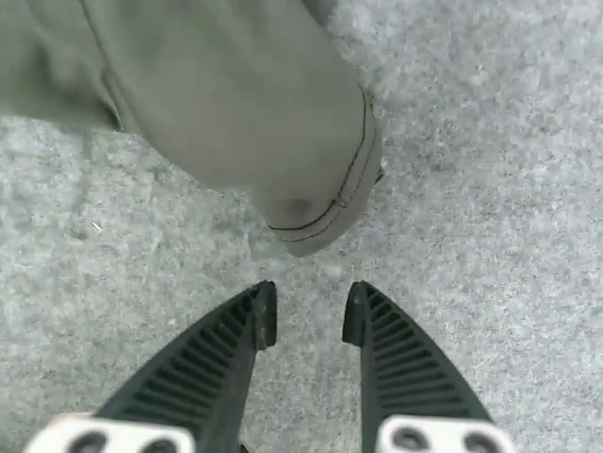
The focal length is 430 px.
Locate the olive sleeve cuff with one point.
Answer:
[320,209]

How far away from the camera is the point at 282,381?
0.671ft

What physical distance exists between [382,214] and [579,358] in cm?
13.4

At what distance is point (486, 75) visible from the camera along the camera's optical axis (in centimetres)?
19.2

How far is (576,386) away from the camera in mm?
226

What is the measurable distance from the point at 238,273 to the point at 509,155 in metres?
0.137

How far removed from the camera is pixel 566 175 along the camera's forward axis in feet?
0.675

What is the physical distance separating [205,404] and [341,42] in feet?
0.502

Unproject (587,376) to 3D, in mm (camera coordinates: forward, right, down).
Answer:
(225, 154, 81)

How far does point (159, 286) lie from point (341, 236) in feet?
0.278

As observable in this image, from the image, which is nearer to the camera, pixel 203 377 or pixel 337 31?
pixel 203 377

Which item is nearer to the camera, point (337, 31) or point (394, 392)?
point (394, 392)

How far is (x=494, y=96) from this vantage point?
0.639ft

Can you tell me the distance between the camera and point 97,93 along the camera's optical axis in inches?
6.21

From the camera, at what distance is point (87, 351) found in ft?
0.629

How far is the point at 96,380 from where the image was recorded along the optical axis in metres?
0.194

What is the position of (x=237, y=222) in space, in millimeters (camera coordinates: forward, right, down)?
(190, -26, 0)

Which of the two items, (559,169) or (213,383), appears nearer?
(213,383)
